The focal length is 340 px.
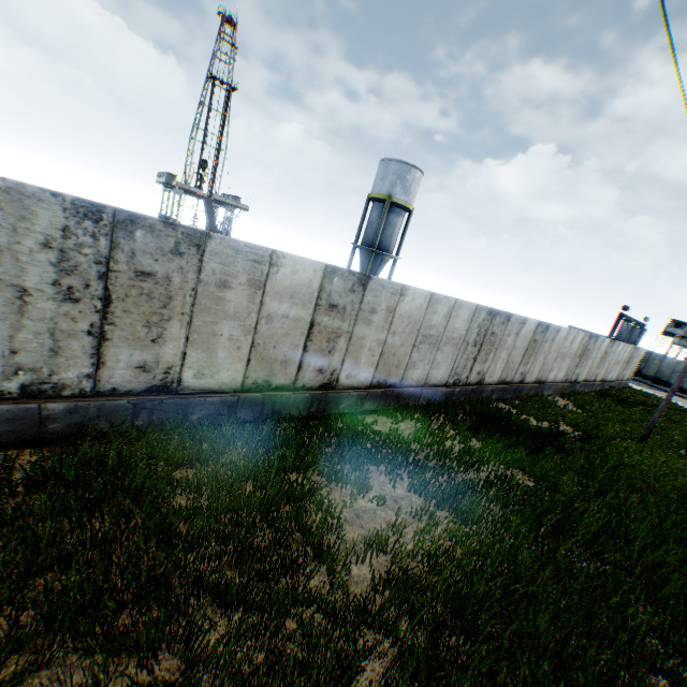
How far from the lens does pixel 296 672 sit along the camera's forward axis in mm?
3266

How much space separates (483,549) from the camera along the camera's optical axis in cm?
568

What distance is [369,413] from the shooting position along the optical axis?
32.7 feet

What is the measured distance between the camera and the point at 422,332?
9883mm

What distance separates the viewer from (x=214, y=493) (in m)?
4.99

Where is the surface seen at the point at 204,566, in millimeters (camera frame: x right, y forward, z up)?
(-1736, 4289, -2781)

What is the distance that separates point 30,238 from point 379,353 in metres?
7.04

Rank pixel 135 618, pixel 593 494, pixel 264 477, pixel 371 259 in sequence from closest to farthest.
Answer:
pixel 135 618
pixel 264 477
pixel 593 494
pixel 371 259

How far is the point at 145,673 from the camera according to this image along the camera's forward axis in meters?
3.17

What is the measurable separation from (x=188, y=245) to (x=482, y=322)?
9.49 metres

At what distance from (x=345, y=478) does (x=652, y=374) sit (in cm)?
4937

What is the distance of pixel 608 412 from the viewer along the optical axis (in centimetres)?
1736

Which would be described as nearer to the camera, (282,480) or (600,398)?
(282,480)

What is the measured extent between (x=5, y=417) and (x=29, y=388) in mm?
493

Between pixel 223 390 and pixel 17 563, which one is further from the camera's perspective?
pixel 223 390

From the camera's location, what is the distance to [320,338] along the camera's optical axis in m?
7.76

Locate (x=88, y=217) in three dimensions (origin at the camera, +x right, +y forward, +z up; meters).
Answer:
(-3.43, 4.62, 1.70)

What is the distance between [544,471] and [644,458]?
6295mm

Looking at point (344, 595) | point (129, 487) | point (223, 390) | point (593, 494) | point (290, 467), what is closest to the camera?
point (344, 595)

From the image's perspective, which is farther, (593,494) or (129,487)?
(593,494)

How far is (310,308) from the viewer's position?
24.0 feet

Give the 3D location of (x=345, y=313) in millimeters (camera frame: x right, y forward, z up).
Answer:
(37, 7918, 680)

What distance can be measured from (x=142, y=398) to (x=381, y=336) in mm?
5499
